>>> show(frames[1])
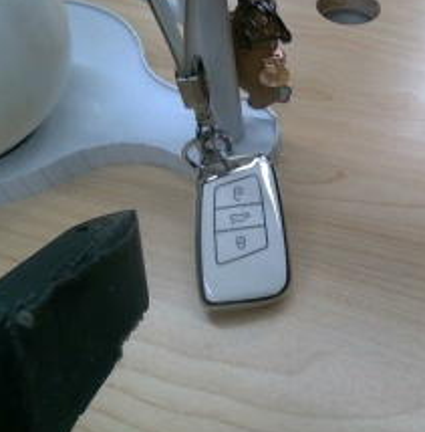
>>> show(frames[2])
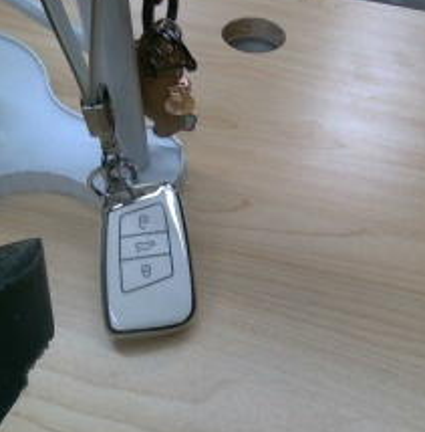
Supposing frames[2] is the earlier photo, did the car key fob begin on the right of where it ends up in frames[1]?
No.
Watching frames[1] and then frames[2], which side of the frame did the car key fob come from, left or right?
Right.
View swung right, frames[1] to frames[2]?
Yes.
